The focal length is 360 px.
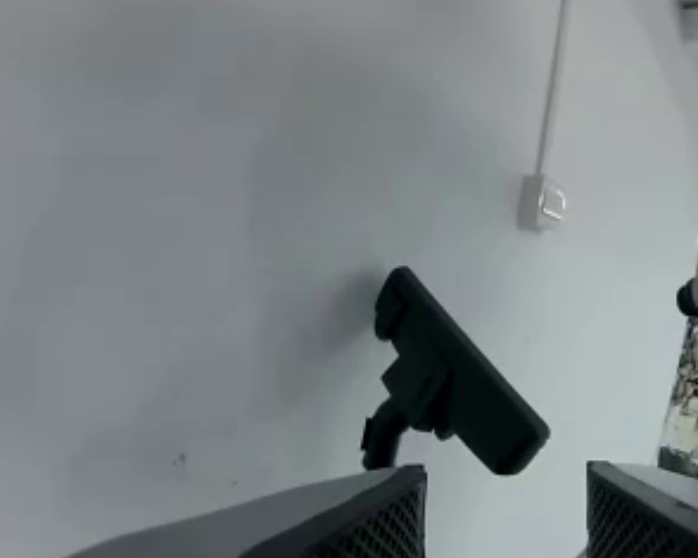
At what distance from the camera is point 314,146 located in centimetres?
39.9

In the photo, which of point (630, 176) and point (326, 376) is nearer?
point (326, 376)

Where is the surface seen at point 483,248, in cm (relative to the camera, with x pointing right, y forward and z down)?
(20.9, 54.4, -5.1)

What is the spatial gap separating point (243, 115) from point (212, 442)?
1.087 feet

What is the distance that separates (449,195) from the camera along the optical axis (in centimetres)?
49.6

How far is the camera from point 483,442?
11.21 inches

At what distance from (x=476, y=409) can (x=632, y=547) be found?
256mm

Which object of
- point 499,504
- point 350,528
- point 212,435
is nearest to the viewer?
point 350,528

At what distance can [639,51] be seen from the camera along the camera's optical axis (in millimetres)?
740

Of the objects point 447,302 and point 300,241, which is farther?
point 447,302

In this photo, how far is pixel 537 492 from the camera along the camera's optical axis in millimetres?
768

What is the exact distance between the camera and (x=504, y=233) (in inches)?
22.14

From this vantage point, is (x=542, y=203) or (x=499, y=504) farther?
(x=499, y=504)

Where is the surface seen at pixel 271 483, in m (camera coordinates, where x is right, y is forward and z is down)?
(-0.107, 0.425, 0.241)

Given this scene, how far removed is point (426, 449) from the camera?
0.542m

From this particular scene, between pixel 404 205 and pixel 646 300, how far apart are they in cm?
117.0

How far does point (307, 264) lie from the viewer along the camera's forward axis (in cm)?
41.7

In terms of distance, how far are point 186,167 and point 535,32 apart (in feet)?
1.998

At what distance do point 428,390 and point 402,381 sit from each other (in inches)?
1.54

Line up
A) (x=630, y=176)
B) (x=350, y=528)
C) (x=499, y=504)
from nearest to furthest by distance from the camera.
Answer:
(x=350, y=528)
(x=499, y=504)
(x=630, y=176)

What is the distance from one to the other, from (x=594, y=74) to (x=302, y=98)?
0.709 meters

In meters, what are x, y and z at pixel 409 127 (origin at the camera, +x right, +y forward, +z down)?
(0.068, 0.448, -0.197)

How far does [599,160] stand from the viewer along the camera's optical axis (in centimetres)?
69.3
